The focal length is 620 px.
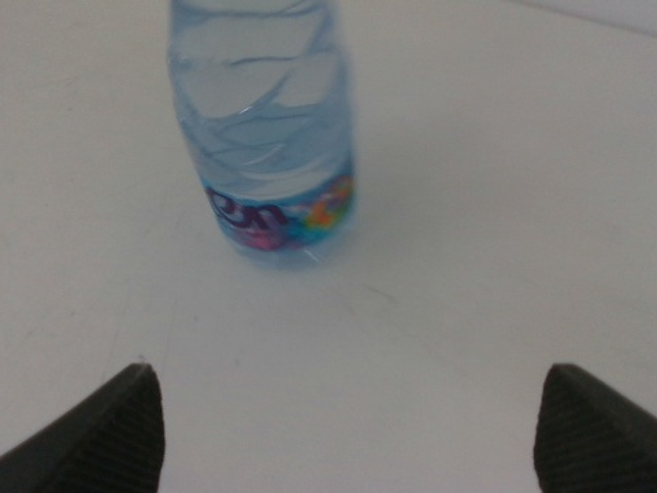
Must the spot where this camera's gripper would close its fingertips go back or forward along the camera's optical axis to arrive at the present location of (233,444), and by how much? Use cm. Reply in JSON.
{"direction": "forward", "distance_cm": 13.7}

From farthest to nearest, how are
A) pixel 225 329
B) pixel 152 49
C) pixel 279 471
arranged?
pixel 152 49
pixel 225 329
pixel 279 471

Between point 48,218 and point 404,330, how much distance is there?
19.1 centimetres

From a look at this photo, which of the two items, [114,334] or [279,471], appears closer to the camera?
[279,471]

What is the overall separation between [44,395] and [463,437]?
0.18 m

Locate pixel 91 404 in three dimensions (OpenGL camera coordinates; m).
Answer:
(-0.037, -0.025, -0.097)

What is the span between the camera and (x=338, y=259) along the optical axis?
0.30 meters

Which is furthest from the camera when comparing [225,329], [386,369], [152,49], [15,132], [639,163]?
[152,49]

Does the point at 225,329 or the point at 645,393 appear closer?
the point at 645,393

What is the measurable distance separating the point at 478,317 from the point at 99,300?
0.581 feet

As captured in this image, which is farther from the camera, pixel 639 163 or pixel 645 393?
pixel 639 163

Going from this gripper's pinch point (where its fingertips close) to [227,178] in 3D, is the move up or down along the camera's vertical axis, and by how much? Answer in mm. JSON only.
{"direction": "up", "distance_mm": 58}

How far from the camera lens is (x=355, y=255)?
12.04 inches

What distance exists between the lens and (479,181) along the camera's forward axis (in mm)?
326

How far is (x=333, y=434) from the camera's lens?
253 millimetres

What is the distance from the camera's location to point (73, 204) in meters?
0.33

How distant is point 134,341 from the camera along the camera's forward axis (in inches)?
11.24

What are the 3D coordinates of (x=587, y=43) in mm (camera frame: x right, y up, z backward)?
(153, 120, -371)

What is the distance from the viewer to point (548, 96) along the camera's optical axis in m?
0.35

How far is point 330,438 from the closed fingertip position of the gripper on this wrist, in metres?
0.14

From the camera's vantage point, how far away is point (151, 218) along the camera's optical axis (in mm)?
324

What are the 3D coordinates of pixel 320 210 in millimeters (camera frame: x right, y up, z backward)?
(-3, 16, -269)

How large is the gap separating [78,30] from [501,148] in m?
0.28

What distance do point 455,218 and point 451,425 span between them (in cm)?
10.8

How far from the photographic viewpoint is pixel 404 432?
0.25m

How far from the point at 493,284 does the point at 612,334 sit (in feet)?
0.17

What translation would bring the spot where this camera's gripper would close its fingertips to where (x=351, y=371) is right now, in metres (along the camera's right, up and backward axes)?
(0.006, -0.023, -0.151)
